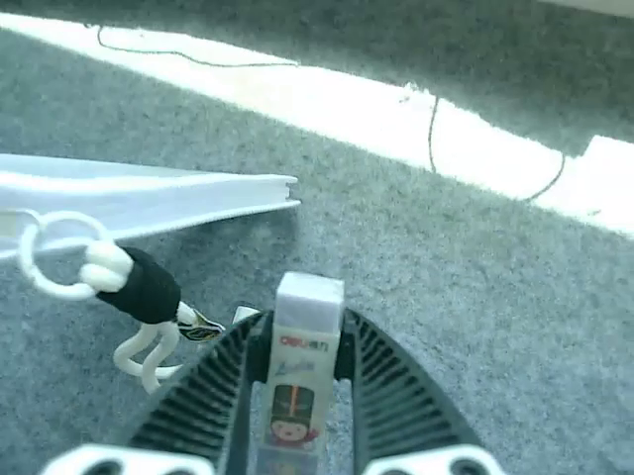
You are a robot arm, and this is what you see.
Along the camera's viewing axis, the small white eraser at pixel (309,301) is 116 millimetres out.
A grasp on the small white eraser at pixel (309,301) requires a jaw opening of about 18 millimetres.
